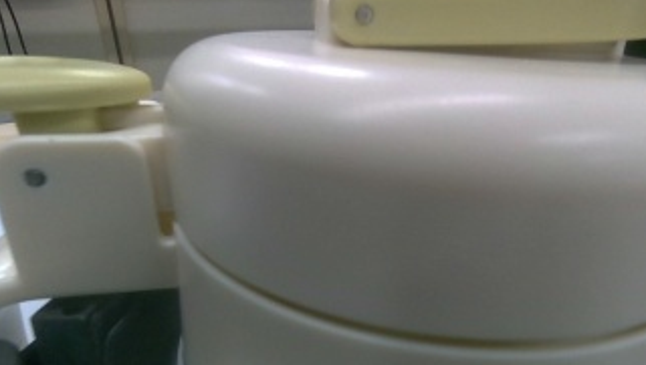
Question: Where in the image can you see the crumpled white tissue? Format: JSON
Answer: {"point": null}

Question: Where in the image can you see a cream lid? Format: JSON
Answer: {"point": [459, 164]}

